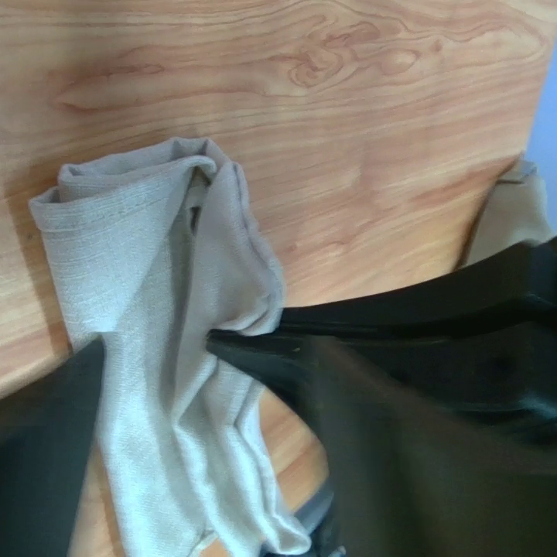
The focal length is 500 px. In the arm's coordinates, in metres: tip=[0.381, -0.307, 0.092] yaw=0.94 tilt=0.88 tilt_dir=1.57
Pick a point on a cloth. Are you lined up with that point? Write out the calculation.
Cloth: at (164, 265)
Going straight down, the gripper lands at: (91, 284)
Offset right in the image ≈ 0.036 m
Offset up in the image ≈ -0.001 m
Image right, in the arm's axes = (cos(yaw), sin(yaw)) = (cos(0.94), sin(0.94)) = (0.590, 0.808)
Image up, in the arm's axes = (-sin(yaw), cos(yaw)) = (-0.808, 0.590)
Move = offset right · image right + offset up · image up = 0.036 · (0.590, 0.808) + (-0.001) · (-0.808, 0.590) = (0.022, 0.028) m
Target = tip + move = (0.381, -0.307) + (0.022, 0.028) = (0.403, -0.279) m
Distance to move = √(0.022² + 0.028²) = 0.036 m
Lined up (within 0.02 m)? 0.036 ≥ 0.02, so no
